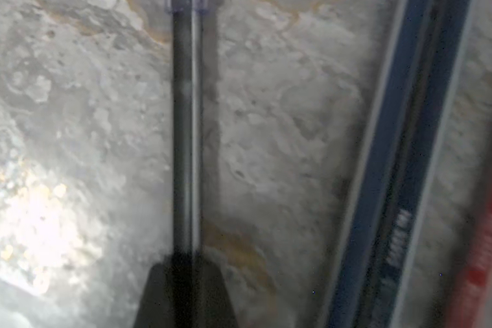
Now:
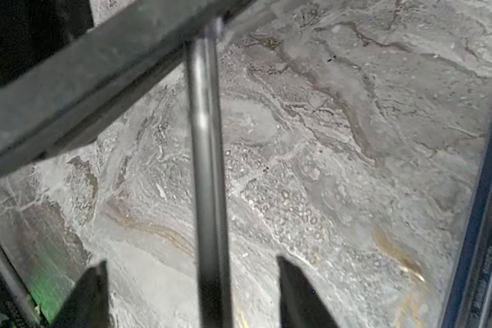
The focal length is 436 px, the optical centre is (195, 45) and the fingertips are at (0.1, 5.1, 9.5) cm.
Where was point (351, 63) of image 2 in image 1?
out of view
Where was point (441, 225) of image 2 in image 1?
[304, 168]
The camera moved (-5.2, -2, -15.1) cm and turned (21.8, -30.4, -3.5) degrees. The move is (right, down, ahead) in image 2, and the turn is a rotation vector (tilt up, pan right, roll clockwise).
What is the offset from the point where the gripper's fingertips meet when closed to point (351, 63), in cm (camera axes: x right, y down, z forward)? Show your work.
Match in image 1: out of view, so can't triangulate
Estimated depth ≈ 26.5 cm
Right of the camera = (x - centre x) · depth / focal length = (351 - 195) · 26.5 / 436 = 9.5 cm
Down from the camera = (y - centre y) · depth / focal length = (63 - 45) · 26.5 / 436 = 1.1 cm
Offset = (right, down, depth) - fingertips = (9.5, 1.1, 26.5) - (0.1, 5.1, 9.5) = (9.4, -4.0, 17.0) cm
Between the fingers? no
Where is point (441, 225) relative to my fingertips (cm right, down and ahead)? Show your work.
Match in image 1: (304, 168)
Lens distortion: small
With the camera's turn undone = (304, 168) rotated by (-21.8, 30.4, 3.5) degrees = (693, 518)
Shift in y = 518 - 225 = 293 px
Pixels from centre = 518 - 45 = 473 px
Depth = (focal length · move down - pixels from centre · move ahead) / shift = (436 · (-2) - 473 · (-15.1)) / 293 = (-872 - (-7142.3)) / 293 = 6270.3 / 293 = 21.4 cm
Right of the camera ≈ 12.1 cm
Down from the camera ≈ 8.3 cm
Offset = (right, down, depth) - fingertips = (12.1, 8.3, 21.4) - (0.1, 5.1, 9.5) = (12.0, 3.2, 11.9) cm
Between the fingers? no
